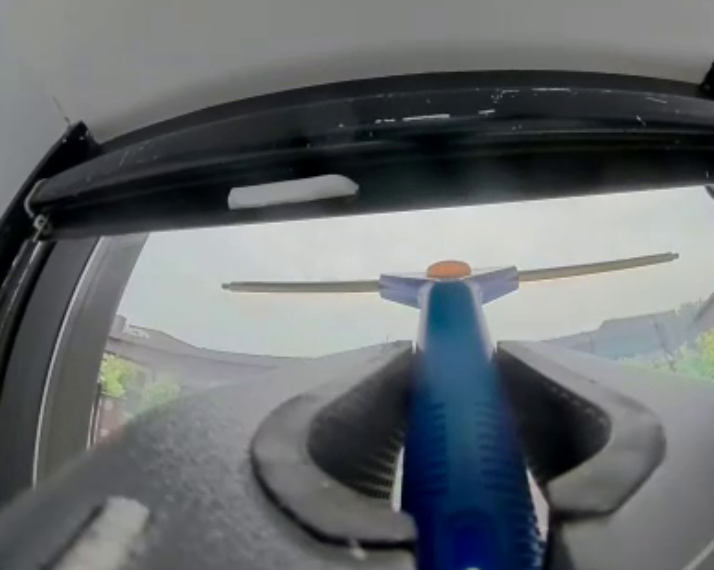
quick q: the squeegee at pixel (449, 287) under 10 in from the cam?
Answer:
yes
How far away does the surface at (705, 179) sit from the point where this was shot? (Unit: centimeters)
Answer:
8.1 cm
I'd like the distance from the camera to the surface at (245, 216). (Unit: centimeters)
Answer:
16.8 cm
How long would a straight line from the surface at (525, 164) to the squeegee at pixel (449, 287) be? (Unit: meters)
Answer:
0.078 m
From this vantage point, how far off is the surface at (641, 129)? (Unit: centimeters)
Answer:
8.3 cm
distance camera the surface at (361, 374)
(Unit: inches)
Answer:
3.2 in
